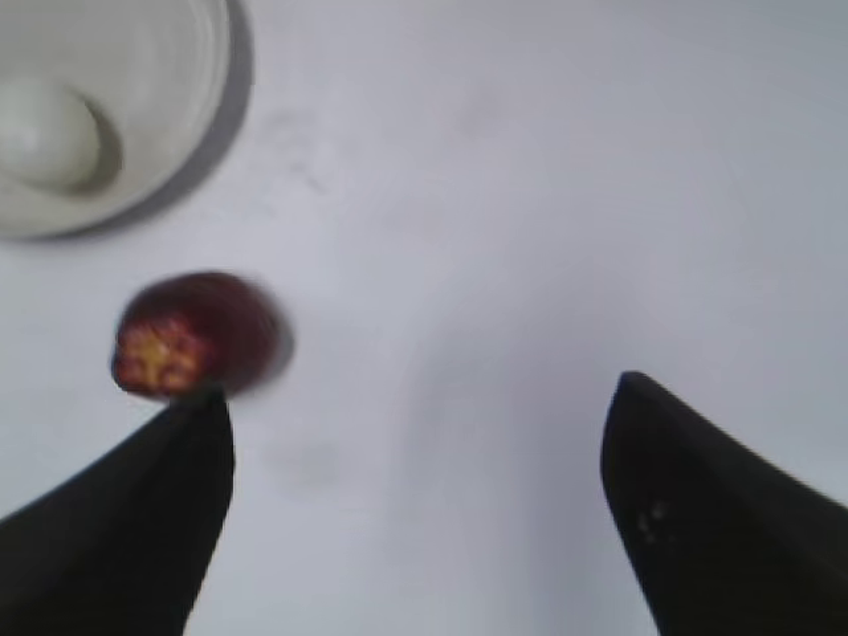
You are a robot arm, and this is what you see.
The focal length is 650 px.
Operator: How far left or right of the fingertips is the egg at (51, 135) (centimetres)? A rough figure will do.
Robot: left by 18 cm
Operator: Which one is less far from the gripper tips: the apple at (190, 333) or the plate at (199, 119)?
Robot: the apple
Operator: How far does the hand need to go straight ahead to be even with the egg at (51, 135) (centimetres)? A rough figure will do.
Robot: 24 cm
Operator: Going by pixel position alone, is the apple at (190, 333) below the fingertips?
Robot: no
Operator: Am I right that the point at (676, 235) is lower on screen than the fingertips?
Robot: no
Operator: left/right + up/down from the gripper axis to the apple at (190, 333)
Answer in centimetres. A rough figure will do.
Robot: left by 10 cm, down by 6 cm
